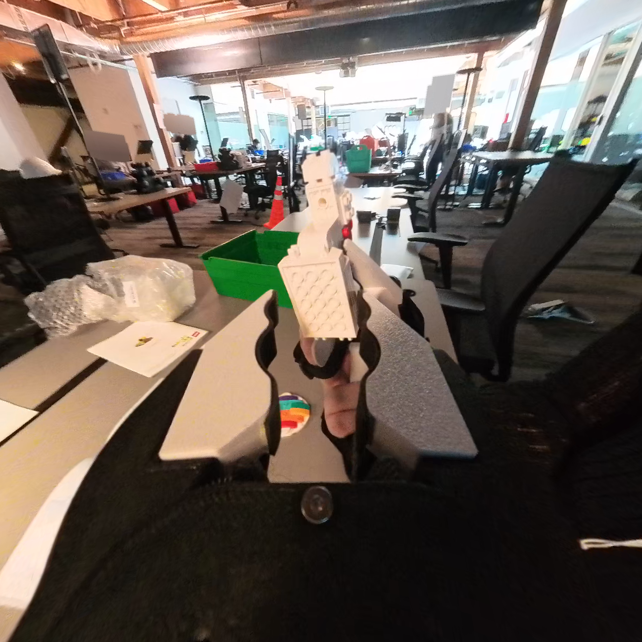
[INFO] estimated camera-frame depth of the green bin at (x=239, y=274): 0.57 m.
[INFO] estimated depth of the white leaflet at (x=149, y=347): 0.49 m.
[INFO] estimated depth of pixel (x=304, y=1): 4.40 m.
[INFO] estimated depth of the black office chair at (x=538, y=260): 0.71 m.
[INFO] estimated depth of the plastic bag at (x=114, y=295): 0.55 m.
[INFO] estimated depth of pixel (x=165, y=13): 4.65 m.
